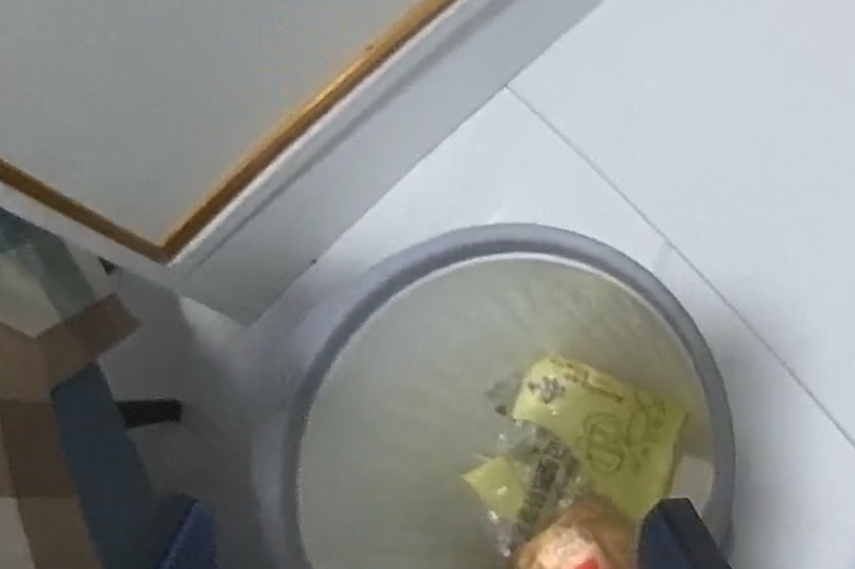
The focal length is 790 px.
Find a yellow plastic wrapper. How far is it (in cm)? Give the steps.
Pixel: (616, 429)
Endpoints: (515, 400), (673, 471)
Size in pixels = √((673 − 515)² + (471 − 400)²) = 173 px
Actual size ≈ 9.7 cm
Distance from the camera = focal length × actual size ÷ size in pixels = 790 × 9.7 ÷ 173 = 44.3 cm
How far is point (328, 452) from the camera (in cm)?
35.9
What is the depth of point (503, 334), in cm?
39.6
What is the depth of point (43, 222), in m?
0.460
